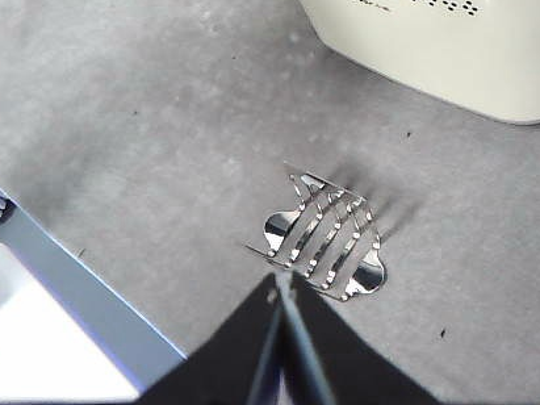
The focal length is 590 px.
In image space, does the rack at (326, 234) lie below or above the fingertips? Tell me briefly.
The rack at (326, 234) appears above the fingertips in the image.
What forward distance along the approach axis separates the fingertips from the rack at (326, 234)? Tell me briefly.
I'd say 323 millimeters.
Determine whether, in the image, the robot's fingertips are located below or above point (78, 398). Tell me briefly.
In the image, the robot's fingertips are above point (78, 398).
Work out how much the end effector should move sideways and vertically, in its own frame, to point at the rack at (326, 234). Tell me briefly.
Go 34 millimeters right and 148 millimeters down.
